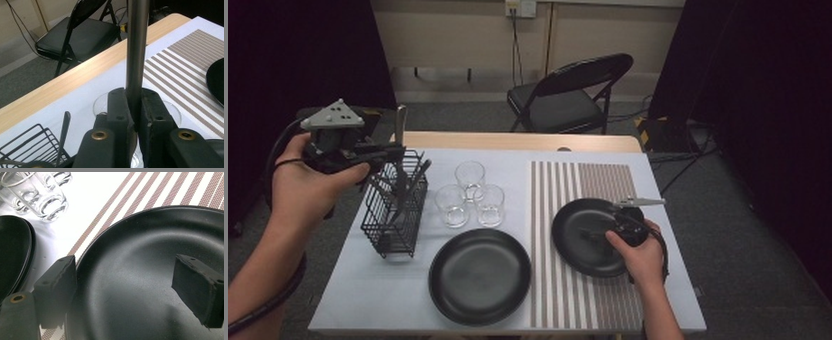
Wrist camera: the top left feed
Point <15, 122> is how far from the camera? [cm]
I'd say 49.1 cm.
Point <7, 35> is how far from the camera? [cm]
The depth is 148.4 cm.
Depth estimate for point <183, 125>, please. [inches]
That's 16.6 in.
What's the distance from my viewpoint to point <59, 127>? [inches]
Approximately 17.6 in.
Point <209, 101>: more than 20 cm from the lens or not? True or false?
true
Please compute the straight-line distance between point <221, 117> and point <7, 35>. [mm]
The distance is about 1537 mm.
